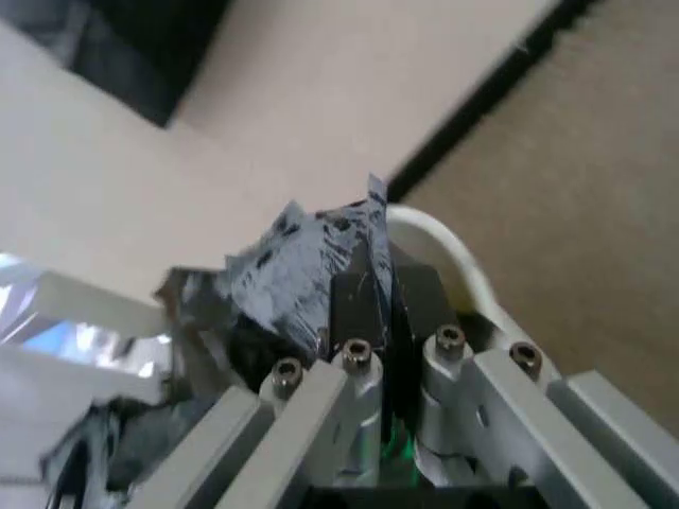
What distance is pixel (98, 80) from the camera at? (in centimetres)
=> 42.9 centimetres
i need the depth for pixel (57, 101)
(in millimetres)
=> 476 millimetres
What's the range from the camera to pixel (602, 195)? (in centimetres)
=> 41.5 centimetres
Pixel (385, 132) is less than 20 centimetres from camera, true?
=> no
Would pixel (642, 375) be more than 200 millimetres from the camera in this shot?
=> yes
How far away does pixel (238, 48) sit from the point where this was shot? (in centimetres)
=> 46.8 centimetres
